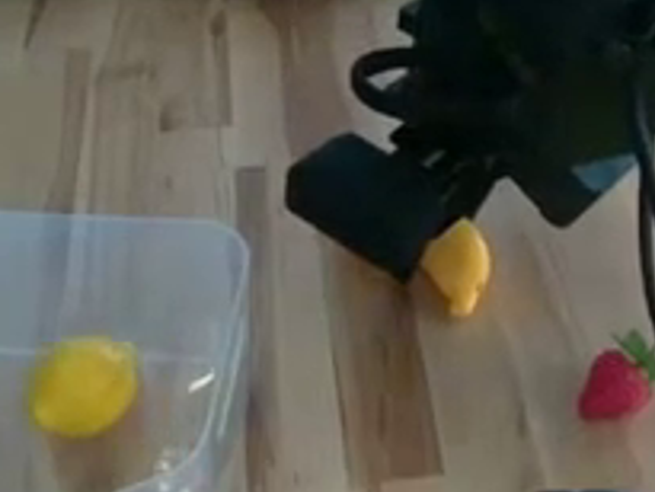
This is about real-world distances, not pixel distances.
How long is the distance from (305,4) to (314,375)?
13.09 inches

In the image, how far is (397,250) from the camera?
44.5 centimetres

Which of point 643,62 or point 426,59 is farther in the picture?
point 426,59

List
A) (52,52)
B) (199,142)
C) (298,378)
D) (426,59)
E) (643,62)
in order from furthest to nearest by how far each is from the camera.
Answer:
1. (52,52)
2. (199,142)
3. (298,378)
4. (426,59)
5. (643,62)

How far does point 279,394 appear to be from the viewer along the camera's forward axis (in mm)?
495

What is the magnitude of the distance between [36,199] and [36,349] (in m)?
0.11

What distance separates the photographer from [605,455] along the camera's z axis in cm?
46.1

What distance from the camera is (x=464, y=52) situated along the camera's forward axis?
421 millimetres

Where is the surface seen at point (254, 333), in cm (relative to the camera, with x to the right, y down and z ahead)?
(-3.4, 4.4, 52.3)

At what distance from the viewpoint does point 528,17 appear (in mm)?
393

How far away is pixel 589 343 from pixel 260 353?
16.4 cm

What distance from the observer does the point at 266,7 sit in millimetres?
743

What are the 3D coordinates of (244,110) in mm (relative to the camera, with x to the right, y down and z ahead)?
(-47, -81, 659)

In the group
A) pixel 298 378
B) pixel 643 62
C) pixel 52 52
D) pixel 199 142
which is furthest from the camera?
pixel 52 52

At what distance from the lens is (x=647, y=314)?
1.720ft

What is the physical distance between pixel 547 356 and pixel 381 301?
9.0 cm

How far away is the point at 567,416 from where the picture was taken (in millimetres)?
478

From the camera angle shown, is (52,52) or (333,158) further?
(52,52)

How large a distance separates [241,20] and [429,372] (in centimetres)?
32.7

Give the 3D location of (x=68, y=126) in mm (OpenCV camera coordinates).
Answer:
(-148, -68, 650)

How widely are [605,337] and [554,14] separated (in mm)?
191

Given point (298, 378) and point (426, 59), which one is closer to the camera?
point (426, 59)

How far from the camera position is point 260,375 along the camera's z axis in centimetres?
50.4
